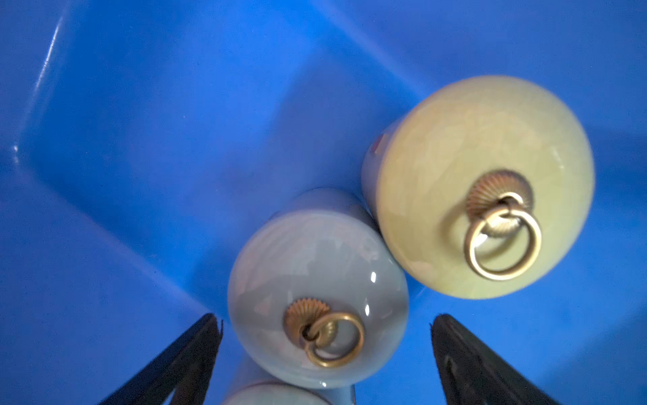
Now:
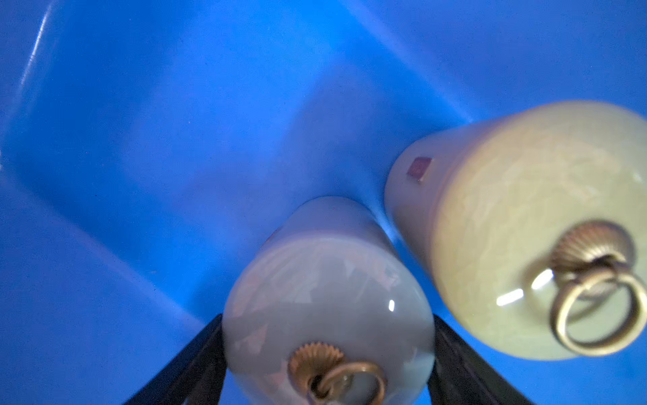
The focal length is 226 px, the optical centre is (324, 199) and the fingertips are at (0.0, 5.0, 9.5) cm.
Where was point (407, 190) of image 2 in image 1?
[370, 166]
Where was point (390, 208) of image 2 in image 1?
[363, 187]
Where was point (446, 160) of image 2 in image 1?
[391, 131]
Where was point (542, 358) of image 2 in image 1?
[475, 296]
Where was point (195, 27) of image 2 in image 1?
[190, 30]
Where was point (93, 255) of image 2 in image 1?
[101, 242]
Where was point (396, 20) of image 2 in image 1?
[364, 19]
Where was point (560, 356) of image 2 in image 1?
[489, 293]
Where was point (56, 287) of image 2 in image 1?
[68, 268]
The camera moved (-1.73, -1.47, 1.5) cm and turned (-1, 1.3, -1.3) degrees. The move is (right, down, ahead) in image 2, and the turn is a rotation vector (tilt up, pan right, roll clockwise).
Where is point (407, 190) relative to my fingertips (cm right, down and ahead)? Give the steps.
Match in image 1: (370, 166)
Lens distortion: small
Without the rotation = (370, 166) rotated by (1, -1.3, 1.3) degrees = (366, 163)
Disparity in x = 366 − 407 = -41 px
Pixels from centre = 366 − 324 = 42 px
Depth = (focal length × move right − pixels from centre × move ahead) ÷ disparity = (226 × (-1.73) − 42 × 1.5) ÷ (-41) = (-390.98 − 63) ÷ (-41) = -453.98 ÷ (-41) = 11.1 cm
Right of the camera = (x − centre x) × depth ÷ focal length = (407 − 324) × 11.1 ÷ 226 = 4.1 cm
Down from the camera = (y − centre y) × depth ÷ focal length = (190 − 199) × 11.1 ÷ 226 = -0.4 cm
From the fingertips = (right, down, depth) − fingertips = (4.1, -0.4, 11.1) − (0.0, 5.0, 9.5) = (4.1, -5.4, 1.6) cm
Between the fingers? no
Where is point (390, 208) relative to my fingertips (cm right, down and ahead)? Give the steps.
Match in image 1: (363, 187)
Lens distortion: small
Without the rotation = (363, 187) rotated by (1, -1.3, 1.3) degrees = (358, 184)
Disparity in x = 358 − 390 = -32 px
Pixels from centre = 358 − 324 = 34 px
Depth = (focal length × move right − pixels from centre × move ahead) ÷ disparity = (226 × (-1.73) − 34 × 1.5) ÷ (-32) = (-390.98 − 51) ÷ (-32) = -441.98 ÷ (-32) = 13.8 cm
Right of the camera = (x − centre x) × depth ÷ focal length = (390 − 324) × 13.8 ÷ 226 = 4.0 cm
Down from the camera = (y − centre y) × depth ÷ focal length = (208 − 199) × 13.8 ÷ 226 = 0.5 cm
From the fingertips = (right, down, depth) − fingertips = (4.0, 0.5, 13.8) − (0.0, 5.0, 9.5) = (4.0, -4.5, 4.3) cm
Between the fingers? no
